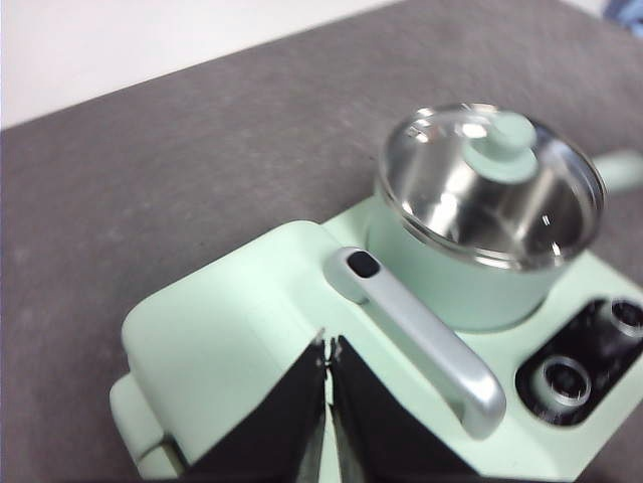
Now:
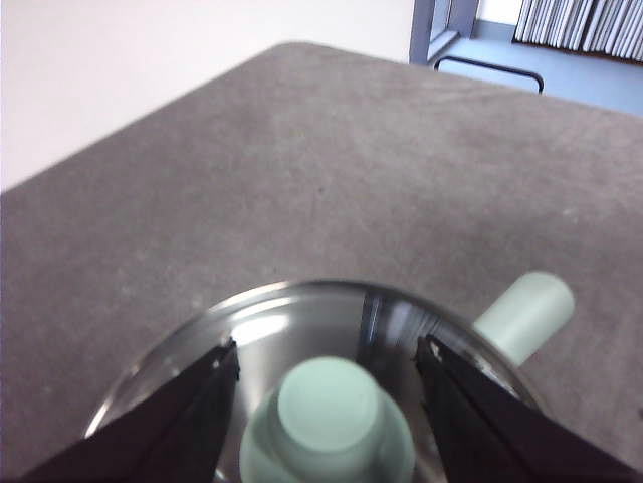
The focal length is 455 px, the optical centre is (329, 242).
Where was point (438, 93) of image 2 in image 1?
[617, 45]
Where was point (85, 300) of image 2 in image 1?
[323, 123]
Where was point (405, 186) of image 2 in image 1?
[561, 110]
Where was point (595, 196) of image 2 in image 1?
out of view
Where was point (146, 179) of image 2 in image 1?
[365, 58]
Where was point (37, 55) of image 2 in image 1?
out of view
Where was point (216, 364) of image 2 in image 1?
on the gripper
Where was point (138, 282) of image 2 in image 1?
[355, 122]
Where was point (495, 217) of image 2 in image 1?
[627, 150]
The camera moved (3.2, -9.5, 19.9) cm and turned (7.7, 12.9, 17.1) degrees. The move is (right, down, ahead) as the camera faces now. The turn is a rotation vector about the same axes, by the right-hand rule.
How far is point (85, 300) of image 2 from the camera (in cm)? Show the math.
Match in image 1: (323, 123)
Lens distortion: small
Corrected for the turn = (323, 123) rotated by (-7.7, -12.9, -17.1) degrees = (195, 205)
Parallax in x = 195 − 85 = 110 px
Pixels from centre = 195 − 329 = -134 px
Depth = (focal length × move right − pixels from centre × move ahead) / parallax = (455 × 3.2 − (-134) × 19.9) / 110 = (1456 − (-2666.6)) / 110 = 4122.6 / 110 = 37.5 cm
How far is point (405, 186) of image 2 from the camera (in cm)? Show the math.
Match in image 1: (561, 110)
Lens distortion: small
Corrected for the turn = (561, 110) rotated by (-7.7, -12.9, -17.1) degrees = (405, 140)
Parallax in y = 140 − 186 = -46 px
Pixels from centre = 140 − 242 = -102 px
Depth = (focal length × move down − pixels from centre × move ahead) / parallax = (455 × (-9.5) − (-102) × 19.9) / (-46) = (-4322.5 − (-2029.8)) / (-46) = -2292.7 / (-46) = 49.8 cm
